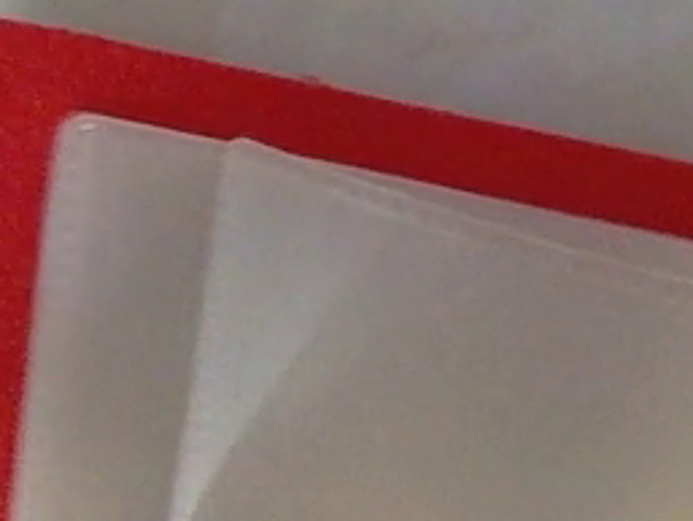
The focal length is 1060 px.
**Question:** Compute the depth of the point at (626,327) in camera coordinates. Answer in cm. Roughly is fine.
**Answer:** Approx. 9 cm.

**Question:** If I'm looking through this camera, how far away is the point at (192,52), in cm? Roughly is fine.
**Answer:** Approx. 9 cm.

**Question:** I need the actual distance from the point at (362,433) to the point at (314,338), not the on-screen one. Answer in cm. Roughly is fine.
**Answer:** Approx. 1 cm.

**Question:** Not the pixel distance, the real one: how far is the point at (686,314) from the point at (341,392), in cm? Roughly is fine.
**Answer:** Approx. 3 cm.

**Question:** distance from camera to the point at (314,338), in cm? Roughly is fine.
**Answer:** Approx. 9 cm.

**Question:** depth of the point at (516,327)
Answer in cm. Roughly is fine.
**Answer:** Approx. 9 cm.

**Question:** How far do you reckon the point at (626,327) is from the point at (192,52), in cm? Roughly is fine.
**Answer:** Approx. 4 cm.

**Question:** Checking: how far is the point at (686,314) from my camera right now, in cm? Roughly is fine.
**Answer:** Approx. 9 cm.

